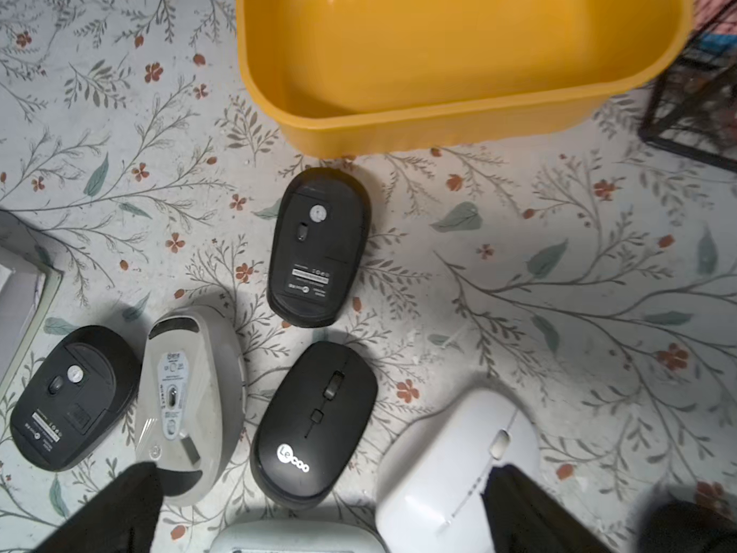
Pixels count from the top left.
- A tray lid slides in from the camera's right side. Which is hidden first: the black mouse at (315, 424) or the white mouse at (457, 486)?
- The white mouse.
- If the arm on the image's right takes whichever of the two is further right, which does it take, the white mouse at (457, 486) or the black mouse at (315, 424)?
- The white mouse.
